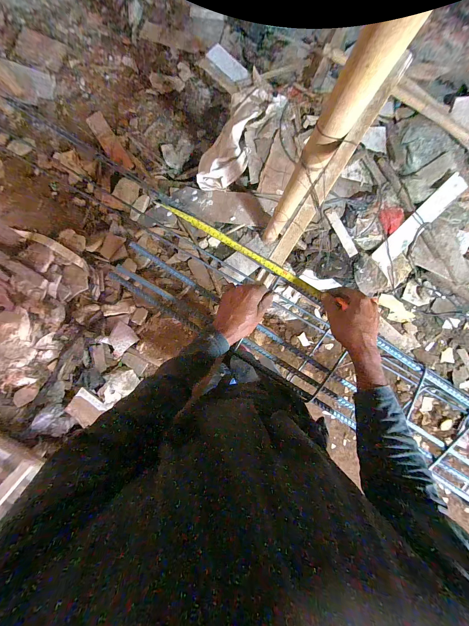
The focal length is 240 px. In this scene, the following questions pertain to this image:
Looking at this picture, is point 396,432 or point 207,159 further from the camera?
point 207,159

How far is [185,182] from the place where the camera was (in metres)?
1.396

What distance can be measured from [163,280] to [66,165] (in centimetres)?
86.0

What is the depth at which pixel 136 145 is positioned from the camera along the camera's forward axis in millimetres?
1407

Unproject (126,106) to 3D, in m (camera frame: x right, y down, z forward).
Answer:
(-0.622, -1.181, 1.404)

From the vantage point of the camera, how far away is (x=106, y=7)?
54.29 inches

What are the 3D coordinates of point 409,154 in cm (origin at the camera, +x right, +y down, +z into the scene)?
(89.3, -80.6, 124.8)

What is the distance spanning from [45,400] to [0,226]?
0.973m

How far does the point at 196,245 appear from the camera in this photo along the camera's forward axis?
1390mm

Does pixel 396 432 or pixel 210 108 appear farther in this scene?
pixel 210 108

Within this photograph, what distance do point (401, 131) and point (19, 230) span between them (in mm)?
2104

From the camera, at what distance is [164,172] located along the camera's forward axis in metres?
1.408

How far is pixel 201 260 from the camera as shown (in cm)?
139.5

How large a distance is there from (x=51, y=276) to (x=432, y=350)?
2117 millimetres

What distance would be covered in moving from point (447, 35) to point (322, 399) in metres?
1.838

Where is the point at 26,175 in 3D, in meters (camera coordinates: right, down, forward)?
(-1.152, -0.759, 1.357)

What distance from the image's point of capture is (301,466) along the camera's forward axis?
15.91 inches

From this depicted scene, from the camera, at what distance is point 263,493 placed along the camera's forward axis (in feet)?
1.269

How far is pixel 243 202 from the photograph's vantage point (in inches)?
51.98

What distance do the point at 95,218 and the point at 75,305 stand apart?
1.688 ft

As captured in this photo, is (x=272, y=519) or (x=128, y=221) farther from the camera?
(x=128, y=221)
